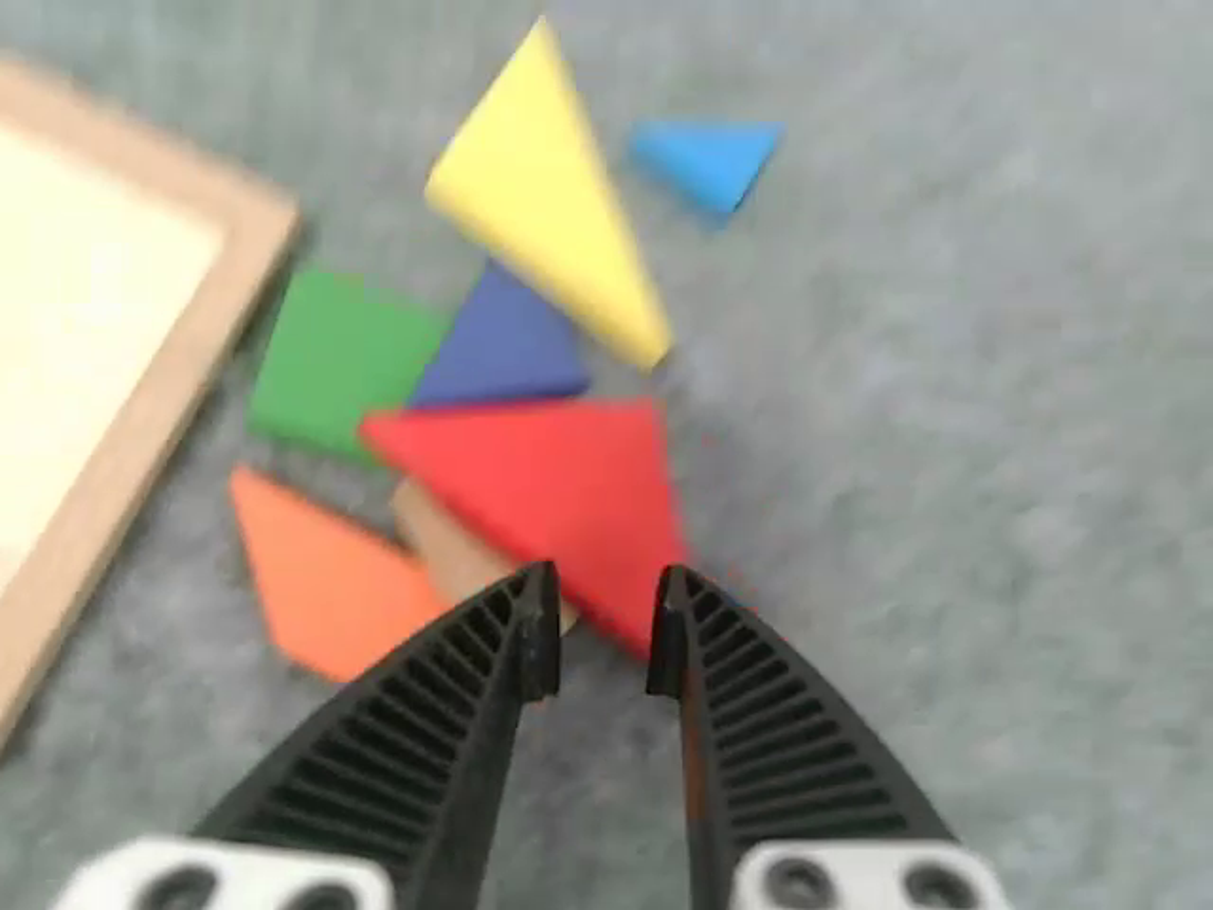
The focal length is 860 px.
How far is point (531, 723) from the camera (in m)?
0.180
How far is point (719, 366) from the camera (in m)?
0.225
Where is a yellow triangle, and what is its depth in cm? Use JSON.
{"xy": [552, 201], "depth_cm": 21.1}
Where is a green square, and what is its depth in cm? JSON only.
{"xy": [342, 361], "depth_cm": 18.5}
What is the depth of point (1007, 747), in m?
0.217
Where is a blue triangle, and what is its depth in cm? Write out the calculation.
Location: (707, 158)
Edges: (706, 122), (706, 211)
Span in the image = 211 − 122 = 89 px
True span ≈ 2.5 cm
Distance = focal length × true span ÷ span in the image = 860 × 2.5 ÷ 89 = 24.2 cm
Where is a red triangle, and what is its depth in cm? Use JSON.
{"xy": [560, 486], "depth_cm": 18.8}
